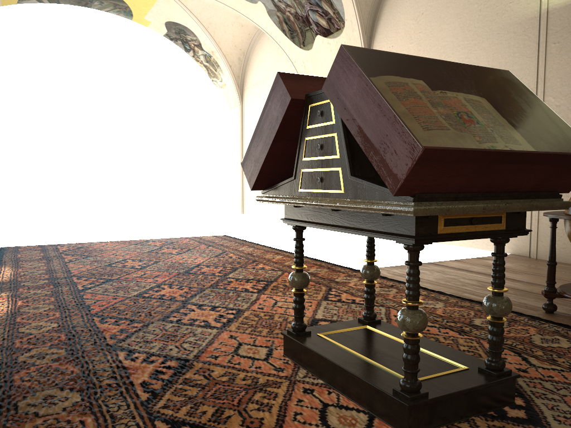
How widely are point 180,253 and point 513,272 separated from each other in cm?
536

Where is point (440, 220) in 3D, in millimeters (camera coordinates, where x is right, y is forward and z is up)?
(763, 2430, 17)

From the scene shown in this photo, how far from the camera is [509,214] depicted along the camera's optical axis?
267cm

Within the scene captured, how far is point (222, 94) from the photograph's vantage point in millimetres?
20041

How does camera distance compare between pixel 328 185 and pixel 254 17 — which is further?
pixel 254 17

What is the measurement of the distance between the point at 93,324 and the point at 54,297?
1290 mm

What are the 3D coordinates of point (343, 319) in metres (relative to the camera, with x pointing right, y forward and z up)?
(0.53, 4.54, -0.88)

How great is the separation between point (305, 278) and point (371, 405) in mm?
1033

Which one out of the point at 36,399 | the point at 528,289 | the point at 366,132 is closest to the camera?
the point at 366,132

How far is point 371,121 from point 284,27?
12.8 meters

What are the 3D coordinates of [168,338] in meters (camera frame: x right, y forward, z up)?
(-0.95, 4.00, -0.93)

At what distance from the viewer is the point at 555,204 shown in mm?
2595

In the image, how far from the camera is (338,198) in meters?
2.71

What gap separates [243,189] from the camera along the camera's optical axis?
63.5 ft

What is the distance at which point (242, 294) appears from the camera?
18.2 ft

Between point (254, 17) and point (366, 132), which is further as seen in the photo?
point (254, 17)

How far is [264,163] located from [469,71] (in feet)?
4.48

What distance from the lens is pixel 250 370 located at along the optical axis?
3.32m

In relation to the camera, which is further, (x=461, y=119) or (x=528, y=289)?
(x=528, y=289)

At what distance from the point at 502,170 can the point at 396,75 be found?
0.68 metres

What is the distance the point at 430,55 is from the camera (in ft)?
34.0

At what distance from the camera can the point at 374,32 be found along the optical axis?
11907mm

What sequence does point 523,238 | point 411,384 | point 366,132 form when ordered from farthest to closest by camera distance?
1. point 523,238
2. point 411,384
3. point 366,132
